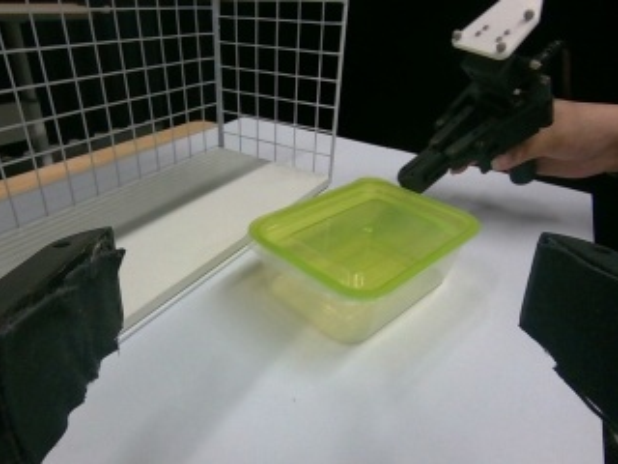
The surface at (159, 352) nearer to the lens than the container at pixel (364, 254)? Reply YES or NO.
YES
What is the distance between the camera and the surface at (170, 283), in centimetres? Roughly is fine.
The depth is 28 cm.
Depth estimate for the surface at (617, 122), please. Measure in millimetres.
Maybe 391 mm.
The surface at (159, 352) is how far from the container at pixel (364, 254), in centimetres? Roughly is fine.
18 cm
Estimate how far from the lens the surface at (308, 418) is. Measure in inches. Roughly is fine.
Close to 9 in.
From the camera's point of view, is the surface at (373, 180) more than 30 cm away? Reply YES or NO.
YES
